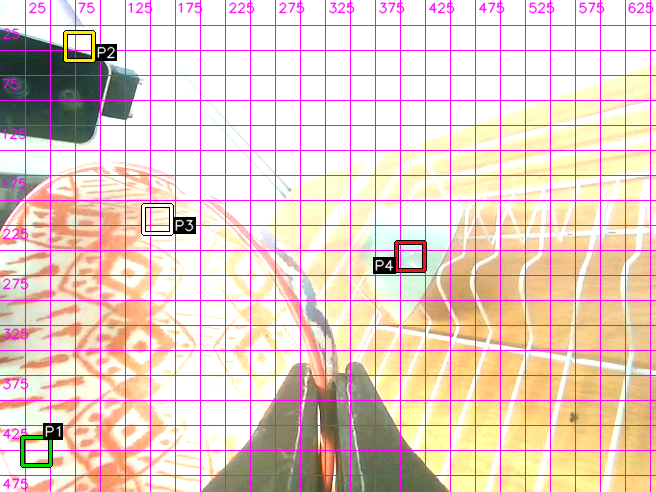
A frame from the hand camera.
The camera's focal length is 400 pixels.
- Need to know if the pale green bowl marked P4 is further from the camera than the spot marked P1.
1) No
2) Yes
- 2)
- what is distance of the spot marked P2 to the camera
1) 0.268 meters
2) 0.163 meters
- 2)
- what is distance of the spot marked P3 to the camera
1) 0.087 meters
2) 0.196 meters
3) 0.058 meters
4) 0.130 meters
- 4)
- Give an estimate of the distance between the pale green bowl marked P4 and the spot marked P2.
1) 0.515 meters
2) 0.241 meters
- 2)
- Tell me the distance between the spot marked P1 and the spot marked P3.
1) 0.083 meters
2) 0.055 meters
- 1)
